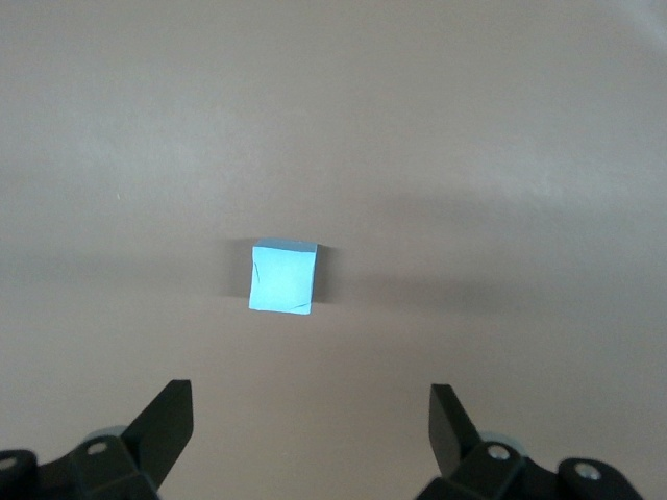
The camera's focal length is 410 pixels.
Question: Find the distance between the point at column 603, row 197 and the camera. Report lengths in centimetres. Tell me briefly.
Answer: Approximately 43.1cm.

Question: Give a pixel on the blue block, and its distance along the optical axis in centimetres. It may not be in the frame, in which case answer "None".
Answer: column 282, row 279, 38.1cm

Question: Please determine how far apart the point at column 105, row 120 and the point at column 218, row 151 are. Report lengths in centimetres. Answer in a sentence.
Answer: That's roughly 11.7cm.

